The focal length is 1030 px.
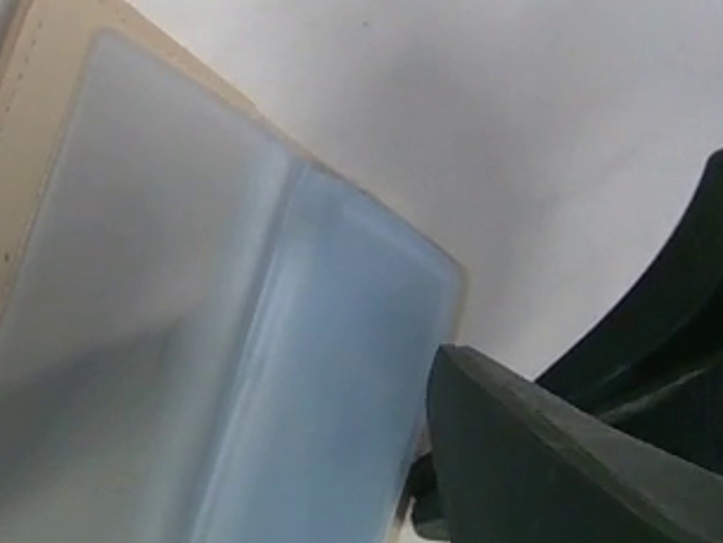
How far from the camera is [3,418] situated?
16.8cm

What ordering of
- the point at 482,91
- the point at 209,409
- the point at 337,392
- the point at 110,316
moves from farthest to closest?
the point at 482,91 → the point at 337,392 → the point at 209,409 → the point at 110,316

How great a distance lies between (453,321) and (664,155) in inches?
5.77

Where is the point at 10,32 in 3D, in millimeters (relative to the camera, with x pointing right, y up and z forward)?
(-57, 39, 160)

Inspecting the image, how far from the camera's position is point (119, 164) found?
183 millimetres

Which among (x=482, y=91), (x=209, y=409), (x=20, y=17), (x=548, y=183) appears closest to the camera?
(x=20, y=17)

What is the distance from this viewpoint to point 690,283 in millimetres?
204

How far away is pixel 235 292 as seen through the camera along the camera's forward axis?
0.212 metres

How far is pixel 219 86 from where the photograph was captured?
202mm

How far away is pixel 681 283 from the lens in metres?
0.208

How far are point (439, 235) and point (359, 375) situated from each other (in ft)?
0.157

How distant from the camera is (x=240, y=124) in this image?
20.8 cm

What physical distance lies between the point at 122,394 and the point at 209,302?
0.091 feet

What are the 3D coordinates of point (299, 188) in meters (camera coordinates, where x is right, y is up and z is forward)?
(-0.014, 0.018, 0.226)

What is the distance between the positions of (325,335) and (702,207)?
0.271 feet

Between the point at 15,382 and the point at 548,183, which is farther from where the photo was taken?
the point at 548,183

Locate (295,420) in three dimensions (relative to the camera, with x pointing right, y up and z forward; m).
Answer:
(-0.016, -0.033, 0.230)

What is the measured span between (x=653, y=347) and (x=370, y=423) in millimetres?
71

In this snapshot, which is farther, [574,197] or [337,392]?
[574,197]

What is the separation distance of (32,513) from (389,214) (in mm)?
116

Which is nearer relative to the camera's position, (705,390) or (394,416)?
(705,390)

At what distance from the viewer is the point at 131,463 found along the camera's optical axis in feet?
0.637

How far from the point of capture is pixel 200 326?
8.08 inches
